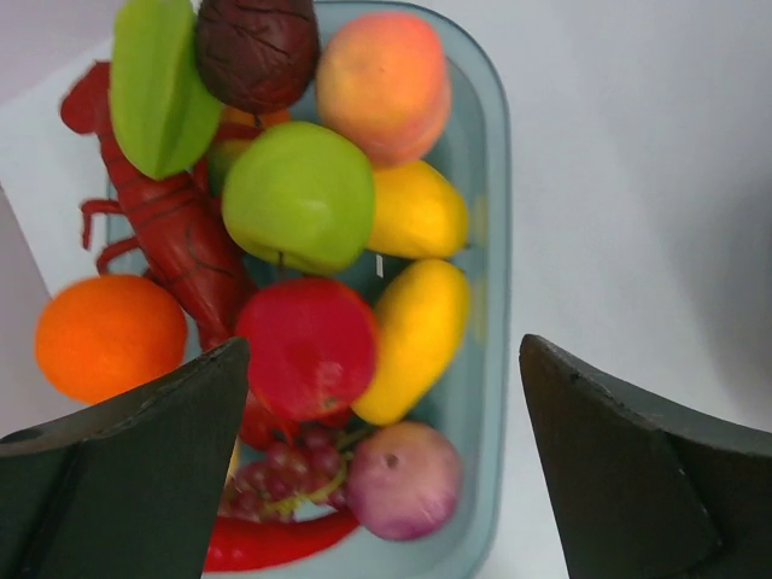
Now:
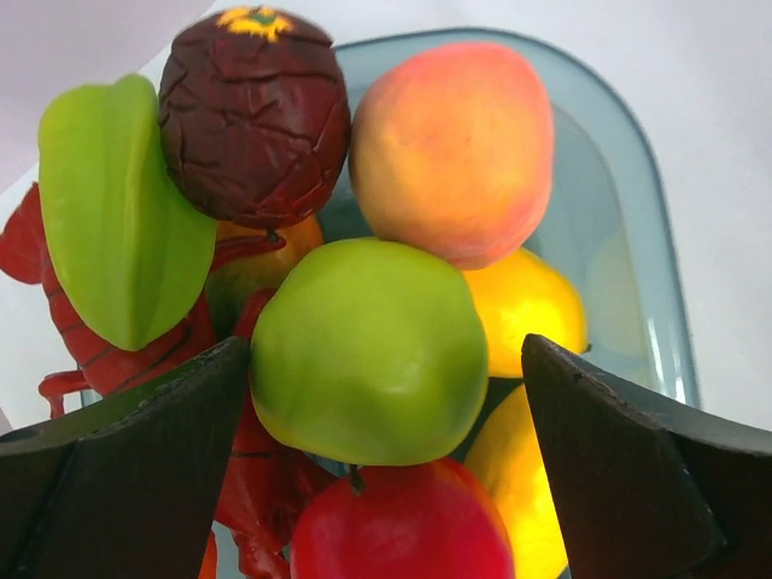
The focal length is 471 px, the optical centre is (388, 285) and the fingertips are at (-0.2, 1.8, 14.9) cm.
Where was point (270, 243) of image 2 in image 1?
[254, 128]
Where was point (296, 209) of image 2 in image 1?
[273, 100]
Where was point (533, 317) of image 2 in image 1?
[428, 212]
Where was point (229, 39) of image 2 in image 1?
out of view
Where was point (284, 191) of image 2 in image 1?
[267, 85]
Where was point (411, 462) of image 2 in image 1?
[318, 269]
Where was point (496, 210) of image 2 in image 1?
[394, 119]
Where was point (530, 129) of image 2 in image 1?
[423, 70]
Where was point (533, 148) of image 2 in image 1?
[424, 84]
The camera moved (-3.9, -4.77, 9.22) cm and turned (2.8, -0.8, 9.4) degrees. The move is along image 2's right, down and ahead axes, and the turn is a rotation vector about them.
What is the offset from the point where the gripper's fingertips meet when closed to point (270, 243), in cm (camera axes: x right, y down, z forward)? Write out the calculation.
Match in image 1: (254, 128)
Lens distortion: small
Without the rotation = (254, 128) rotated by (-2.8, 0.8, -9.4) degrees = (241, 177)
Parallax in y = 177 - 243 = -66 px
Pixels from centre = 177 - 285 = -108 px
Depth = (focal length × move down - pixels from centre × move ahead) / parallax = (471 × (-4.77) - (-108) × 9.22) / (-66) = (-2246.67 - (-995.76)) / (-66) = -1250.91 / (-66) = 19.0 cm
Right of the camera = (x - centre x) × depth / focal length = (270 - 388) × 19.0 / 471 = -4.8 cm
Down from the camera = (y - centre y) × depth / focal length = (243 - 285) × 19.0 / 471 = -1.7 cm
Offset = (right, down, depth) - fingertips = (-4.8, -1.7, 19.0) - (-0.2, 1.8, 14.9) = (-4.6, -3.5, 4.1) cm
Between the fingers? no
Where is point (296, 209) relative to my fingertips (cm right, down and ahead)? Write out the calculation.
Match in image 1: (273, 100)
Lens distortion: small
Without the rotation = (273, 100) rotated by (-2.8, 0.8, -9.4) degrees = (256, 147)
Parallax in y = 147 - 209 = -62 px
Pixels from centre = 147 - 285 = -138 px
Depth = (focal length × move down - pixels from centre × move ahead) / parallax = (471 × (-4.77) - (-138) × 9.22) / (-62) = (-2246.67 - (-1272.36)) / (-62) = -974.31 / (-62) = 15.7 cm
Right of the camera = (x - centre x) × depth / focal length = (296 - 388) × 15.7 / 471 = -3.1 cm
Down from the camera = (y - centre y) × depth / focal length = (209 - 285) × 15.7 / 471 = -2.5 cm
Offset = (right, down, depth) - fingertips = (-3.1, -2.5, 15.7) - (-0.2, 1.8, 14.9) = (-2.9, -4.3, 0.8) cm
Between the fingers? no
